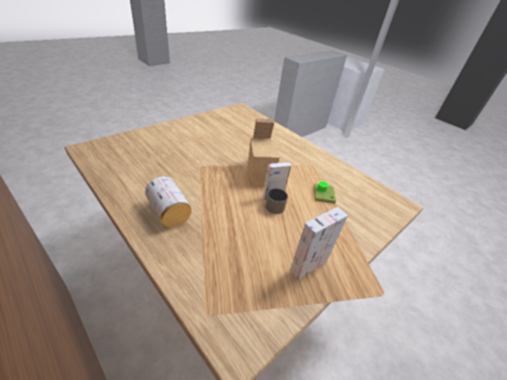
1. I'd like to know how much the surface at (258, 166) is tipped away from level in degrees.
90°
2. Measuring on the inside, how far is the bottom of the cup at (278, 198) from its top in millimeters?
41 mm
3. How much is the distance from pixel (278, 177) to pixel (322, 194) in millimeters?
150 mm
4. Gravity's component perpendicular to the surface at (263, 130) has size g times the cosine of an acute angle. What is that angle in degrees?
76°
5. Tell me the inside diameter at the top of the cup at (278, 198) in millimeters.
50 mm
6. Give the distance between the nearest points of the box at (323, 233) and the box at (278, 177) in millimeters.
192 mm
